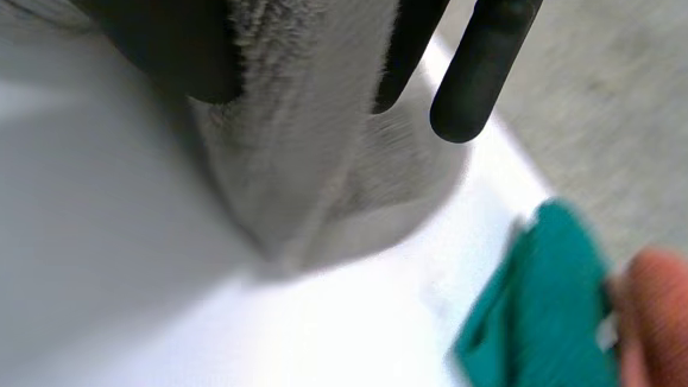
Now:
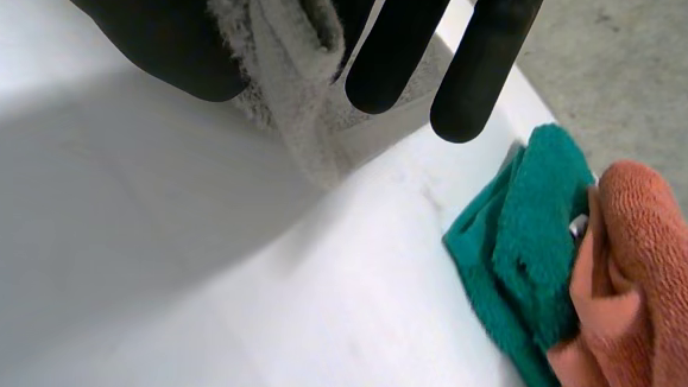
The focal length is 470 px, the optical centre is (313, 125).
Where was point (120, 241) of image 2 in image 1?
out of view
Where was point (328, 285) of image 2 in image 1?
out of view
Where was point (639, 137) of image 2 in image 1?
[639, 209]
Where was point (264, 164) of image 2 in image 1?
[229, 269]
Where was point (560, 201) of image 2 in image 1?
[588, 300]
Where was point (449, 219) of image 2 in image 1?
[456, 319]
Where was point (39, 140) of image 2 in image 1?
out of view
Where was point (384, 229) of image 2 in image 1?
[384, 348]
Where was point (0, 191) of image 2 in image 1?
out of view
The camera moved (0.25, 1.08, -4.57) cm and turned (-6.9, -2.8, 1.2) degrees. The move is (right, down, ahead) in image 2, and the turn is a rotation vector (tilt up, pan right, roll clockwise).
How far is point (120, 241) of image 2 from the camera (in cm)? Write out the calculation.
Match in image 1: out of view, so can't triangulate
Estimated depth ≈ 14.1 cm
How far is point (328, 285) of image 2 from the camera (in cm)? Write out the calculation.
Match in image 1: out of view, so can't triangulate
Estimated depth ≈ 18.3 cm
